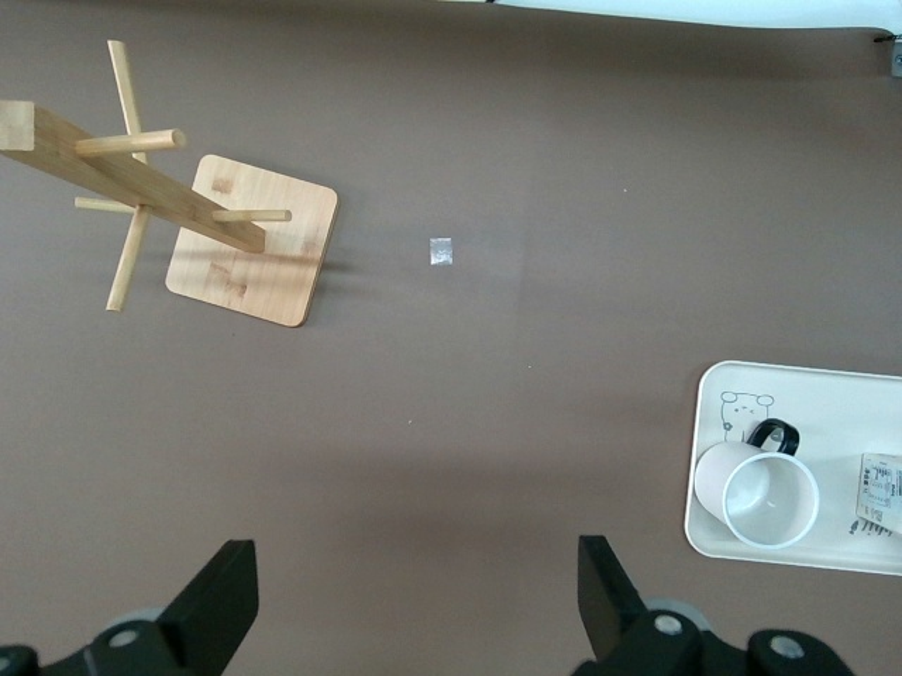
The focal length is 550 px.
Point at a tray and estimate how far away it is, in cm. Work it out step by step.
Location: (847, 414)
Endpoints: (791, 563), (810, 370)
Size in pixels = sqrt((810 - 791)**2 + (563 - 370)**2) = 194 px
True size ~ 21.9 cm
Distance from the camera = focal length * true size / size in pixels = 550 * 21.9 / 194 = 62.1 cm
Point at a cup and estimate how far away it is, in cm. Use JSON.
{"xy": [753, 486], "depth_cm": 59.4}
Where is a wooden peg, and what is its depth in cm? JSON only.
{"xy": [167, 140], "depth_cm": 28.0}
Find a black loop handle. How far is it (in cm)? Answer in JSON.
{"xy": [791, 435], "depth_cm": 55.3}
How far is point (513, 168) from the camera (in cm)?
61.5
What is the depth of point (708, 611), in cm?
61.3
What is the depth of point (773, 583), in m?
0.61
